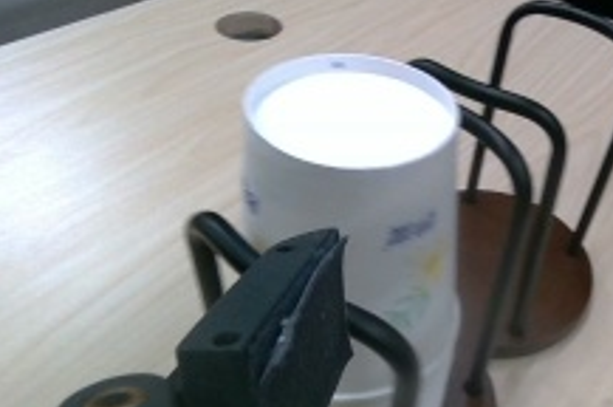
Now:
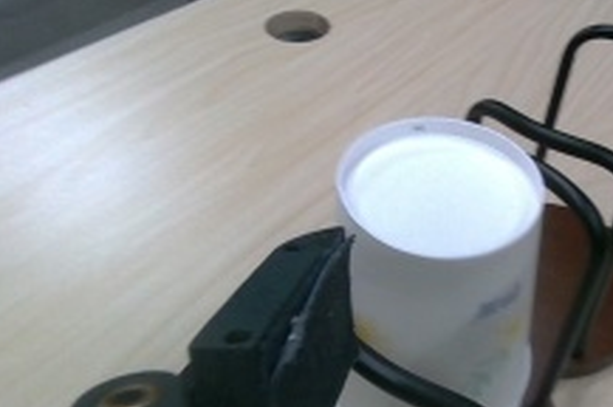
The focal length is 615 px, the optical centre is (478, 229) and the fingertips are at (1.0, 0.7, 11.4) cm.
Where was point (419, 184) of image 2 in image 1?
[332, 110]
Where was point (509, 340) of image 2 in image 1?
[429, 279]
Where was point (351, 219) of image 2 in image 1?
[258, 135]
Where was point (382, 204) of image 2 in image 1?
[292, 126]
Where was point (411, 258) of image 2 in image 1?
[314, 169]
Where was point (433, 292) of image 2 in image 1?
[340, 210]
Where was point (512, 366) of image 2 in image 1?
[435, 312]
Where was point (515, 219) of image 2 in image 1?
[429, 139]
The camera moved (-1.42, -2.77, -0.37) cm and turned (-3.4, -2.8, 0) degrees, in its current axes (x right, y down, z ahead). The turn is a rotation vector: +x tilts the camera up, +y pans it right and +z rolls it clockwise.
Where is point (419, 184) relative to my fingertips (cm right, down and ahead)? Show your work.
Match in image 1: (332, 110)
Lens distortion: small
Corrected for the turn = (332, 110) rotated by (3.4, 2.8, 0) degrees = (362, 73)
Disparity in y = 73 - 184 = -111 px
Pixels from centre = 73 - 229 = -156 px
Depth = (focal length * move down - pixels from centre * move ahead) / disparity = (615 * (-2.77) - (-156) * (-0.37)) / (-111) = (-1703.55 - 57.72) / (-111) = -1761.27 / (-111) = 15.9 cm
Right of the camera = (x - centre x) * depth / focal length = (419 - 478) * 15.9 / 615 = -1.5 cm
Down from the camera = (y - centre y) * depth / focal length = (184 - 229) * 15.9 / 615 = -1.2 cm
From the fingertips = (right, down, depth) - fingertips = (-1.5, -1.2, 15.9) - (1.0, 0.7, 11.4) = (-2.5, -1.9, 4.5) cm
Between the fingers? no
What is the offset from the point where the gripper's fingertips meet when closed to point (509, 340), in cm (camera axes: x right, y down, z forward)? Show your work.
Match in image 1: (429, 279)
Lens distortion: small
Corrected for the turn = (429, 279) rotated by (3.4, 2.8, 0) degrees = (459, 242)
Disparity in y = 242 - 340 = -98 px
Pixels from centre = 242 - 229 = 13 px
Depth = (focal length * move down - pixels from centre * move ahead) / disparity = (615 * (-2.77) - 13 * (-0.37)) / (-98) = (-1703.55 - (-4.81)) / (-98) = -1698.74 / (-98) = 17.3 cm
Right of the camera = (x - centre x) * depth / focal length = (509 - 478) * 17.3 / 615 = 0.9 cm
Down from the camera = (y - centre y) * depth / focal length = (340 - 229) * 17.3 / 615 = 3.1 cm
From the fingertips = (right, down, depth) - fingertips = (0.9, 3.1, 17.3) - (1.0, 0.7, 11.4) = (-0.1, 2.4, 5.9) cm
Between the fingers? no
